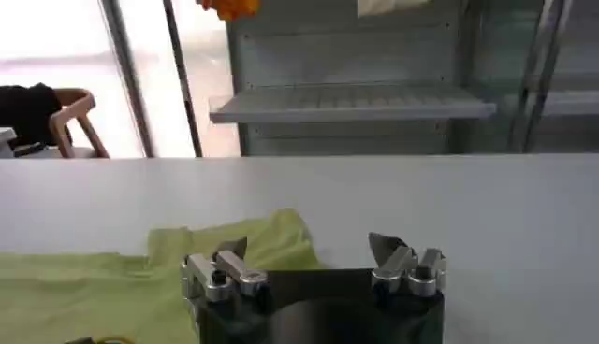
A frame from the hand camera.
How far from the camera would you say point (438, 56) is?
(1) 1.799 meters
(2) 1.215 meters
(2)
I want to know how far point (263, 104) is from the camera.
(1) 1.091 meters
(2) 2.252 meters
(1)
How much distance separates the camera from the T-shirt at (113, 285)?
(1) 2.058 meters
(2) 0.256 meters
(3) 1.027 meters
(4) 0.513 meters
(2)
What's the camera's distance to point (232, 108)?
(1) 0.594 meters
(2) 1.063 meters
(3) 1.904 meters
(2)
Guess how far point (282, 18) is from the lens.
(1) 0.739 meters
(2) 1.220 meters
(2)
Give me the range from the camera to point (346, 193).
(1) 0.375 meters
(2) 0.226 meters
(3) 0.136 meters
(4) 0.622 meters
(1)
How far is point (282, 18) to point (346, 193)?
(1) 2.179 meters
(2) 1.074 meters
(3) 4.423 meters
(2)
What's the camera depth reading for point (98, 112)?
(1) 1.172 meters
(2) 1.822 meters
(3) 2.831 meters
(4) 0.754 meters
(2)
